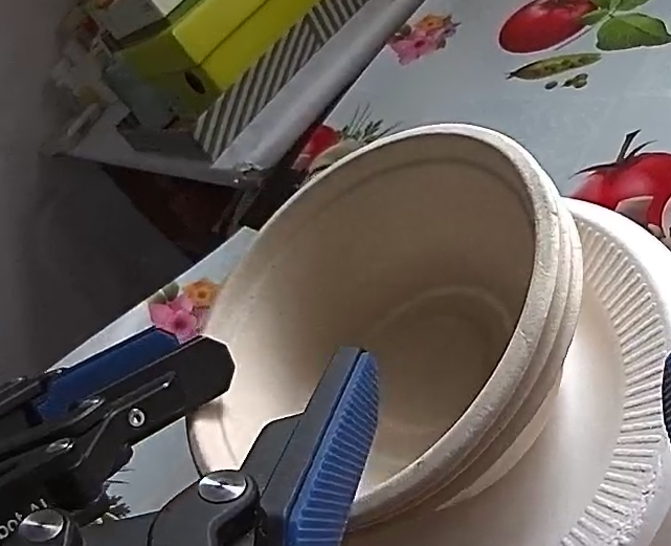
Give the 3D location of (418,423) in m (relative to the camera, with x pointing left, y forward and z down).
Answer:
(-0.025, 0.204, 0.049)

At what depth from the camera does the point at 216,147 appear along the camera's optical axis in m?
0.531

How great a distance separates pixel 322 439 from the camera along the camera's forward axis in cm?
9.8

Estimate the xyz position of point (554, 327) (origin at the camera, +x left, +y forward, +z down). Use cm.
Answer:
(-4.7, 13.5, 1.3)

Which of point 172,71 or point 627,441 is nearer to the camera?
point 627,441

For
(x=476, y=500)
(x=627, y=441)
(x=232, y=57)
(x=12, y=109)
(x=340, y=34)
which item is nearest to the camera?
(x=627, y=441)

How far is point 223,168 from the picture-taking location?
1.681ft

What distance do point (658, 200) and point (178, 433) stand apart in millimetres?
258

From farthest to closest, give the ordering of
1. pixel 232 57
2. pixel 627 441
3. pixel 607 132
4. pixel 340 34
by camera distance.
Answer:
pixel 340 34 → pixel 232 57 → pixel 607 132 → pixel 627 441

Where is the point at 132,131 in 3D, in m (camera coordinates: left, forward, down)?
(0.227, 0.669, -0.144)

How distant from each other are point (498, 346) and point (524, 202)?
0.053 meters

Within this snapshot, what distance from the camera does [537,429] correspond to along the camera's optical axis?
0.166m

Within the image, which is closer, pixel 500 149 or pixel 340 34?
pixel 500 149

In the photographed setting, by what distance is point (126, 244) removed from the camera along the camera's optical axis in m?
1.180

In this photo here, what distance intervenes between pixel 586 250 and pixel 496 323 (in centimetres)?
3.9

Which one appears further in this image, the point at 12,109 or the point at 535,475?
the point at 12,109

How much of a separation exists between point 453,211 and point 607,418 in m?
0.081

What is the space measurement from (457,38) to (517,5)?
1.86 inches

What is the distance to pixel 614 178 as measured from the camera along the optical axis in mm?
251

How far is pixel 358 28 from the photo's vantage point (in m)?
0.550

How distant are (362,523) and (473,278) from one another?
9.9 centimetres

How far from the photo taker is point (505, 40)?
377 mm

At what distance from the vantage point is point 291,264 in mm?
234
